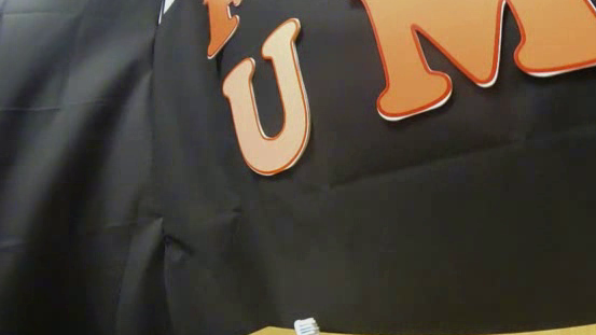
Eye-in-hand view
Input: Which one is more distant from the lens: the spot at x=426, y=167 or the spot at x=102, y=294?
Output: spot at x=102, y=294
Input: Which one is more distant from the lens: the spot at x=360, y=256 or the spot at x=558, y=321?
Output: spot at x=360, y=256
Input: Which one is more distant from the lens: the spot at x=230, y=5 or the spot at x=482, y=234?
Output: spot at x=230, y=5
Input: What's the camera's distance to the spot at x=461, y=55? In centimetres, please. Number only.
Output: 42.9
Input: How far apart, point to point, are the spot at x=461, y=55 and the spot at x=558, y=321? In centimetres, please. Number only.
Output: 47.2
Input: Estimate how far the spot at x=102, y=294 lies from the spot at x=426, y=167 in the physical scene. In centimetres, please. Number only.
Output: 106.7
